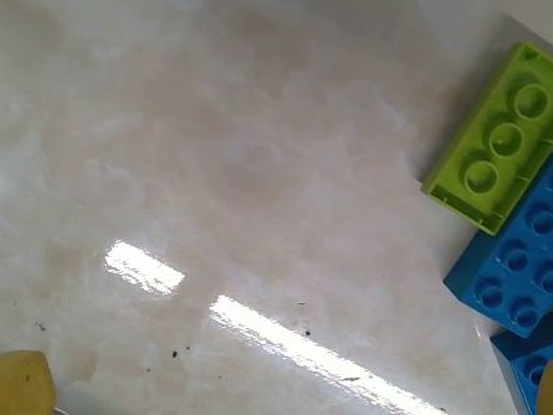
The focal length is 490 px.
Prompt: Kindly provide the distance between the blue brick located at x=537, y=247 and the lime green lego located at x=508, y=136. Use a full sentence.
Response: The real-world distance between the blue brick located at x=537, y=247 and the lime green lego located at x=508, y=136 is approximately 42 mm.

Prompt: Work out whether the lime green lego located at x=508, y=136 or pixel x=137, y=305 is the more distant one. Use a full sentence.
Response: Between the lime green lego located at x=508, y=136 and pixel x=137, y=305, the one lying at greater depth is pixel x=137, y=305.

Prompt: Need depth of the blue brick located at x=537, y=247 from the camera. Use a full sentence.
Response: The camera's distance to the blue brick located at x=537, y=247 comes out to 174 mm.

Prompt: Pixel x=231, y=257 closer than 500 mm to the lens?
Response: yes

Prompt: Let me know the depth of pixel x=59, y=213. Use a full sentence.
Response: The z-distance from the camera to pixel x=59, y=213 is 193 mm.

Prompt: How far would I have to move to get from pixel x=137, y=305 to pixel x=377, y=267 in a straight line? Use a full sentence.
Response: A straight line from pixel x=137, y=305 to pixel x=377, y=267 would be 99 mm long.

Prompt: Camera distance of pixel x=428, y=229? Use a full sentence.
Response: Relative to the camera, pixel x=428, y=229 sits at a depth of 194 mm.

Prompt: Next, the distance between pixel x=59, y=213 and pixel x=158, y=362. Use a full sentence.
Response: Going straight from pixel x=59, y=213 to pixel x=158, y=362 covers 73 mm.

